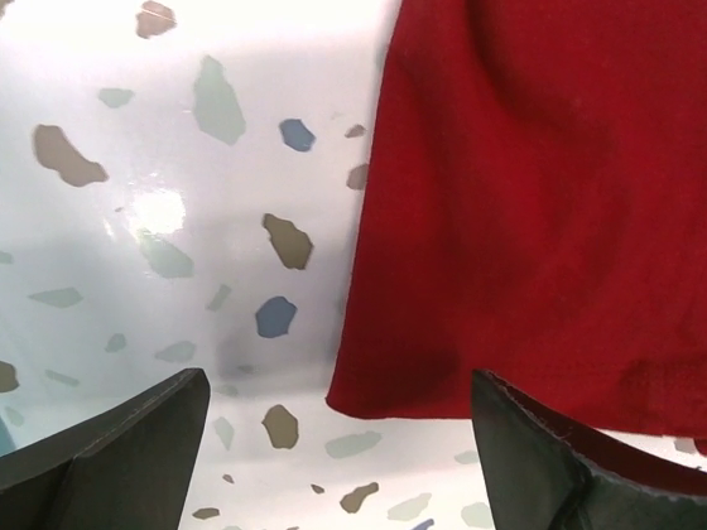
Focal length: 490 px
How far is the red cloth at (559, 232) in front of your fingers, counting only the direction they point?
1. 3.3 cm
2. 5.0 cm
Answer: 1.
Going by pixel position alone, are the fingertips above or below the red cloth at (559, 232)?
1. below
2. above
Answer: 1.
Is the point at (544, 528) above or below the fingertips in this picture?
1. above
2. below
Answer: 2.
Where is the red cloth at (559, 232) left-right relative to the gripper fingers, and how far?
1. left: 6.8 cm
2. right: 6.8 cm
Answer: 2.
